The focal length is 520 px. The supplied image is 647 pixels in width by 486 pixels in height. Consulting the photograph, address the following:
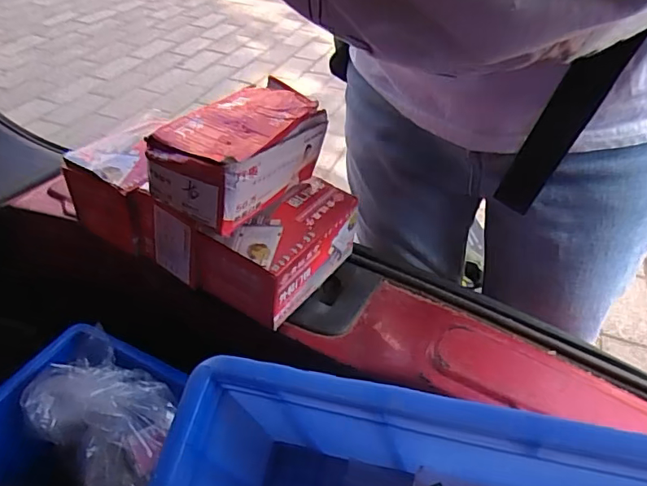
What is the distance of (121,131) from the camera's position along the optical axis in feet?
6.726

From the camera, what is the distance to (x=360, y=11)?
0.709 ft

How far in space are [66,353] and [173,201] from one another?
230 millimetres

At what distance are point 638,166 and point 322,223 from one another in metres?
0.268

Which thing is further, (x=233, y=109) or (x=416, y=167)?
(x=416, y=167)

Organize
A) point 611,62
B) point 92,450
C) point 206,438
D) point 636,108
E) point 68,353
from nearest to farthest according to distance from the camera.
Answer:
point 206,438
point 611,62
point 636,108
point 92,450
point 68,353

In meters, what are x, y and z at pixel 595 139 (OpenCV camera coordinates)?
(0.218, -0.083, 0.420)

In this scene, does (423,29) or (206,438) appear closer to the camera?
(423,29)

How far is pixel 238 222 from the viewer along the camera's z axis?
1.395ft

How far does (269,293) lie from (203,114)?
160 millimetres

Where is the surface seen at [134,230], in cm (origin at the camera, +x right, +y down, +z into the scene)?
(-18.1, -1.2, 48.9)

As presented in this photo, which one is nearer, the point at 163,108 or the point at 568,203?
the point at 568,203

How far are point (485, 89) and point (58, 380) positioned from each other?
0.454 m

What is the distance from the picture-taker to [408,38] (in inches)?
8.75

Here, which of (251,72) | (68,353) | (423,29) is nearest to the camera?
(423,29)

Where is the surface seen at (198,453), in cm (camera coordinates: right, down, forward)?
(-7.4, 12.6, 30.5)

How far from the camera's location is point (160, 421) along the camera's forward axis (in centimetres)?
46.9

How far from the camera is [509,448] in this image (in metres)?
0.266

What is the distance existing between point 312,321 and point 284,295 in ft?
0.186

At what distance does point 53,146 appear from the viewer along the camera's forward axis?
650 mm

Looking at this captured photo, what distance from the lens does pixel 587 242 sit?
0.471 meters

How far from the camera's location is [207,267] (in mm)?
462

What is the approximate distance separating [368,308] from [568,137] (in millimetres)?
229
